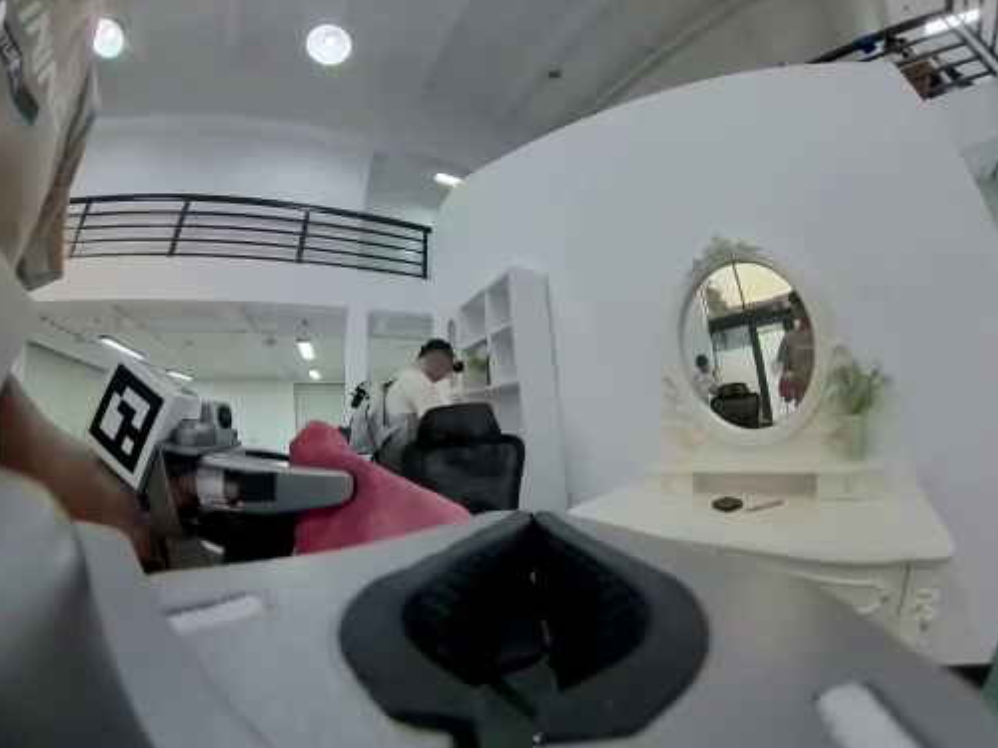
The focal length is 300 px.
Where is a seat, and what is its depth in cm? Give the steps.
Location: (464, 459)
Edges: (420, 427), (519, 480)
Size in the image = √((519 - 420)² + (480 - 427)²) = 112 px
Actual size ≈ 48.1 cm
Depth = focal length · actual size / size in the image = 300 · 48.1 / 112 = 128.8 cm
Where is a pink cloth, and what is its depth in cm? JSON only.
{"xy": [388, 509], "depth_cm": 19.5}
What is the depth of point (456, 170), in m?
3.978
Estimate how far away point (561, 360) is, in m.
1.685
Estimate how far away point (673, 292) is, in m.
1.151
